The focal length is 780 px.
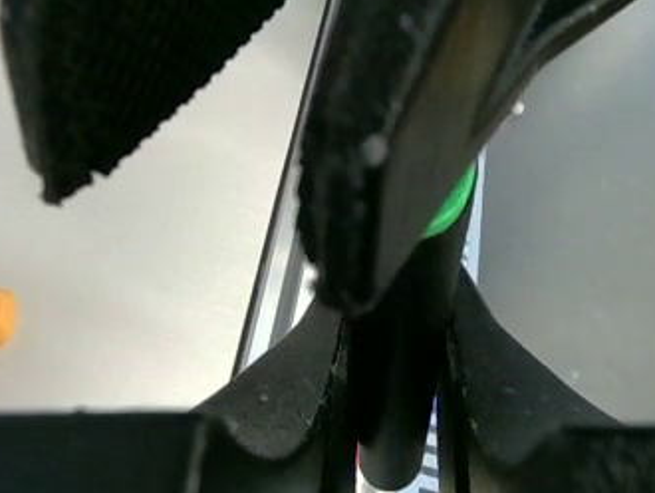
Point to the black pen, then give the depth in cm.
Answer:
(392, 422), 12.5 cm

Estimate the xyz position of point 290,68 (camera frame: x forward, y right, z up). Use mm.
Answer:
(477, -22, 110)

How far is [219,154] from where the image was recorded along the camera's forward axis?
429mm

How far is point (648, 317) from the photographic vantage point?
522 mm

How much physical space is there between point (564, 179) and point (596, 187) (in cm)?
3.0

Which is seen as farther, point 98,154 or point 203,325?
point 203,325

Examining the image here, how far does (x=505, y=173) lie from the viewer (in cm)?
52.0

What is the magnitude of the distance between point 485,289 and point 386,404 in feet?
1.17

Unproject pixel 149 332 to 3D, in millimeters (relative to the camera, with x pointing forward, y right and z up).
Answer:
(372, -81, -39)

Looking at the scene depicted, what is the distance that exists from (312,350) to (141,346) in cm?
27.7

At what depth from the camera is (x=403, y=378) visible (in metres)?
0.12

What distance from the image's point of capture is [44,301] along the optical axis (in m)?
0.36

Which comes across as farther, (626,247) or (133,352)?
(626,247)

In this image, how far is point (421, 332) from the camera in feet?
0.37

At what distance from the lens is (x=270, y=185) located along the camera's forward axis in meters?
0.43

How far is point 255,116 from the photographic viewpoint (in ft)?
1.48

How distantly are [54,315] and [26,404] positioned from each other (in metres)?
0.04

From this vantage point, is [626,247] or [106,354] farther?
[626,247]
